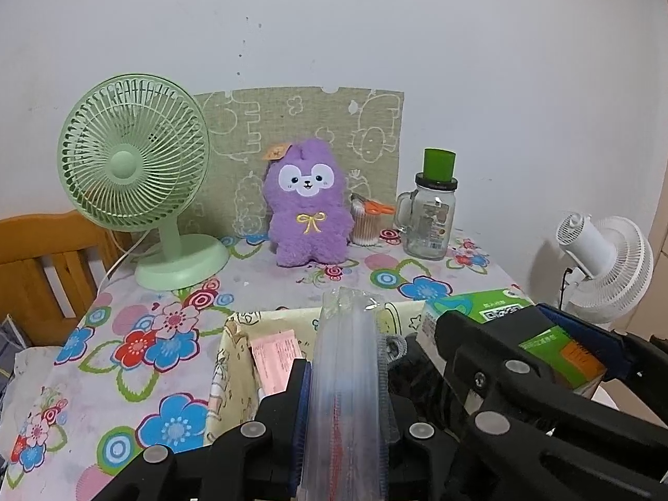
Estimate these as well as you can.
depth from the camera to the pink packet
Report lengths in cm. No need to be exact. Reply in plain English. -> Approximately 26 cm.
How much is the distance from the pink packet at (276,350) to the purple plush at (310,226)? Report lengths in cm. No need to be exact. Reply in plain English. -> ~28 cm
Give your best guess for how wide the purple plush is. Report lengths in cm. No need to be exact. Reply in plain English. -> Probably around 12 cm.
